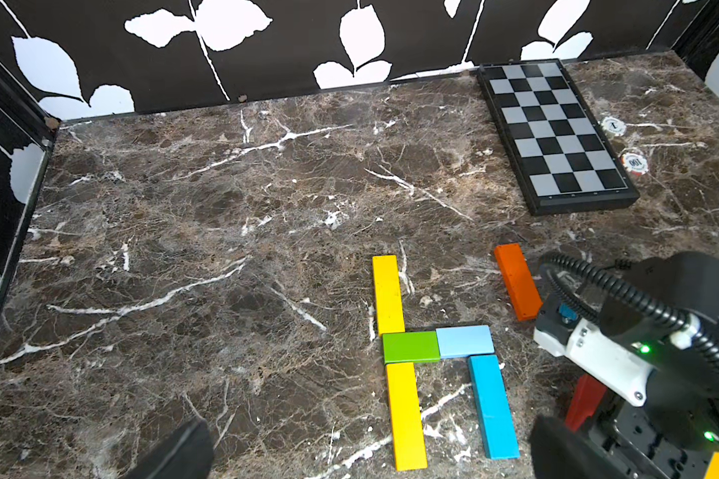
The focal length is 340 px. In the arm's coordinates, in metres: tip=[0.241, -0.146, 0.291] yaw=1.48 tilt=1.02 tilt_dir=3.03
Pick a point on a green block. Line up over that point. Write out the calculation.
Green block: pixel (405, 345)
Going straight down, the gripper lands at: (355, 454)
Gap right in the image ≈ 0.054 m
Gap up in the image ≈ 0.095 m
Image right, in the arm's axes = (cos(yaw), sin(yaw)) = (cos(1.48), sin(1.48)) = (0.091, 0.996)
Image up, in the arm's axes = (-sin(yaw), cos(yaw)) = (-0.996, 0.091)
Move = gap right × image right + gap up × image up = 0.054 × (0.091, 0.996) + 0.095 × (-0.996, 0.091) = (-0.090, 0.062) m
Goal = tip + move = (0.241, -0.146) + (-0.090, 0.062) = (0.151, -0.084) m
Length of the move = √((-0.090)² + 0.062²) = 0.109 m
Lined up before moving (within 0.02 m)? 0.109 ≥ 0.02, so no
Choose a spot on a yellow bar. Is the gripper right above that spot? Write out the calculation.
Yellow bar: pixel (402, 383)
Going straight down, the gripper lands at: (355, 454)
Gap right in the image ≈ 0.048 m
Gap up in the image ≈ 0.060 m
Image right, in the arm's axes = (cos(yaw), sin(yaw)) = (cos(1.48), sin(1.48)) = (0.091, 0.996)
Image up, in the arm's axes = (-sin(yaw), cos(yaw)) = (-0.996, 0.091)
Move = gap right × image right + gap up × image up = 0.048 × (0.091, 0.996) + 0.060 × (-0.996, 0.091) = (-0.055, 0.053) m
Goal = tip + move = (0.241, -0.146) + (-0.055, 0.053) = (0.186, -0.093) m
Length of the move = √((-0.055)² + 0.053²) = 0.076 m
Lined up (within 0.02 m)? 0.076 ≥ 0.02, so no
